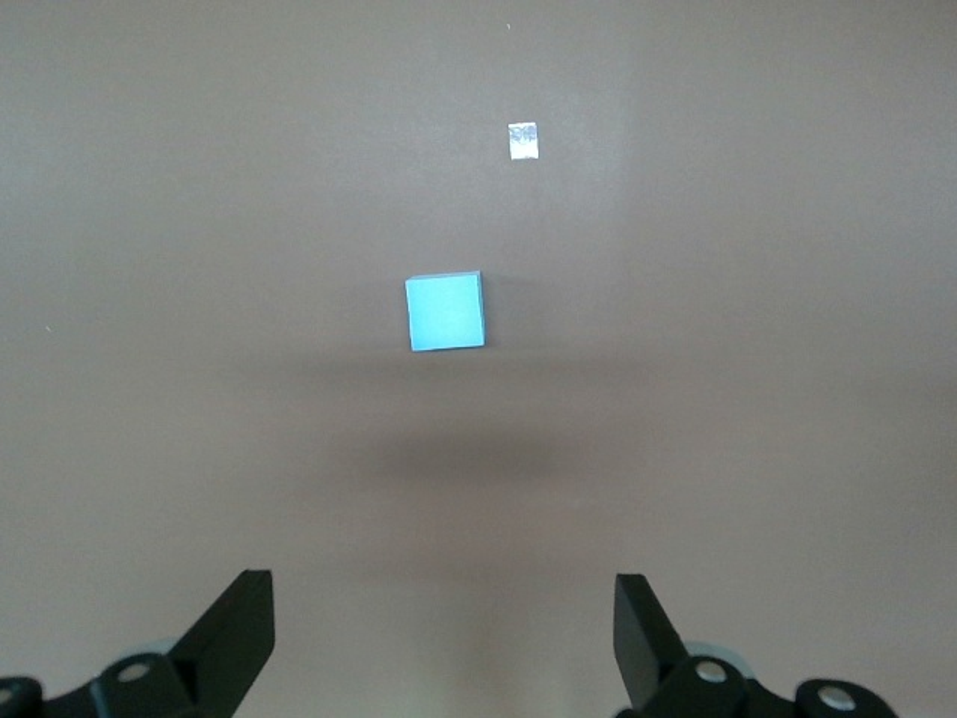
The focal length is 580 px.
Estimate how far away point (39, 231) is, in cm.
52.4
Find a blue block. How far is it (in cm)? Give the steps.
Pixel: (446, 320)
Edge pixels: (409, 314), (482, 308)
Size in the image = √((482 − 409)² + (314 − 308)²) = 73 px
True size ≈ 6.1 cm
Distance = focal length × true size / size in the image = 580 × 6.1 / 73 = 48.5 cm
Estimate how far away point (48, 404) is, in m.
0.56
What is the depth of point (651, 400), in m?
0.56
